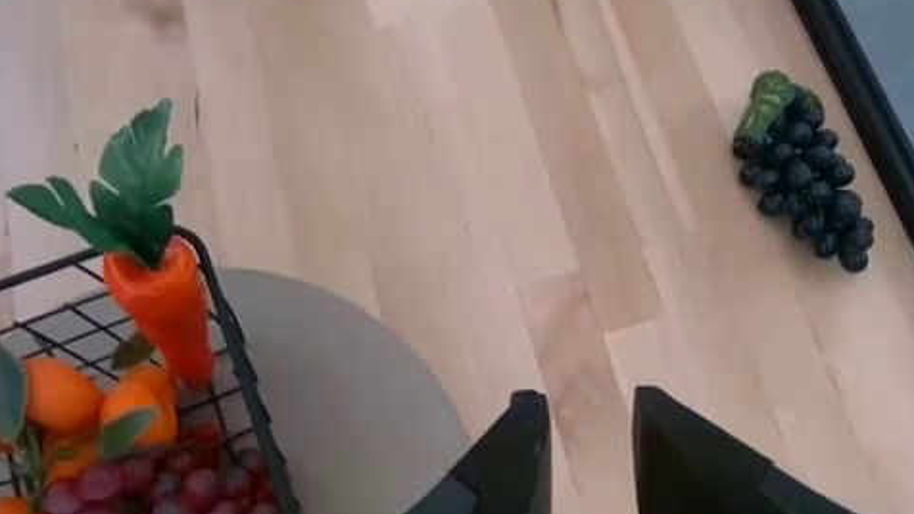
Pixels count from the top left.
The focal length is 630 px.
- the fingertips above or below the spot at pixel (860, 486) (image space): Above
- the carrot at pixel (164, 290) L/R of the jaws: Left
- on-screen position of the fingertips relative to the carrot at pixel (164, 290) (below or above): Below
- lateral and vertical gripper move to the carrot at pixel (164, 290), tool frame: 17cm left, 3cm down
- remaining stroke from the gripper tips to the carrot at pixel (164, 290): 18cm
